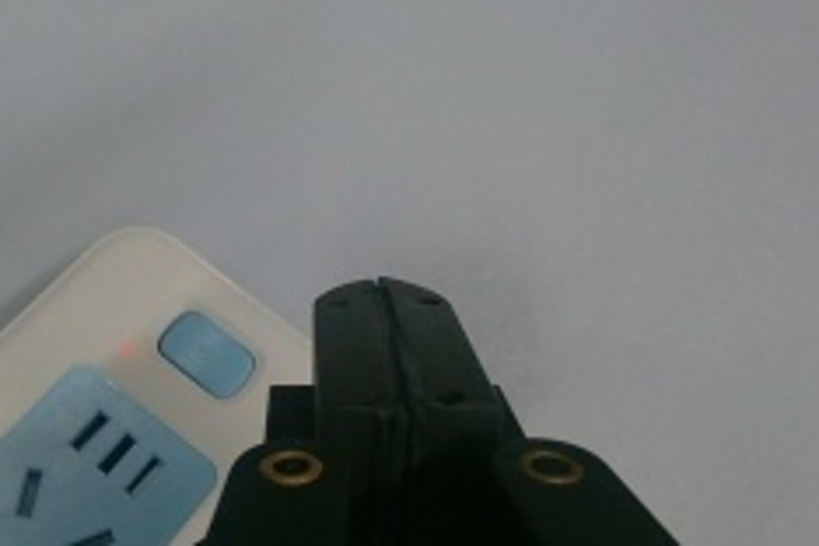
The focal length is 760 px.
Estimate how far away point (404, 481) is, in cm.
8.1
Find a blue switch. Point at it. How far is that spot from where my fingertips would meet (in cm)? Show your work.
Where the fingertips would meet: at (373, 337), depth ≈ 11.2 cm
Blue switch: at (201, 351), depth ≈ 14.7 cm
Ahead = object depth - fingertip depth = 14.7 - 11.2 = 3.5 cm
Right of the fingertips ≈ -3.0 cm
Down from the fingertips ≈ 0.5 cm
Total distance = √(ahead² + right² + down²) = √(3.5² + (-3.0)² + 0.5²) = 4.6 cm
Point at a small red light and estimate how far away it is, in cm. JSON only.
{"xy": [127, 348], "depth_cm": 14.5}
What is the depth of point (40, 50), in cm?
20.5
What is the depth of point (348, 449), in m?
0.081
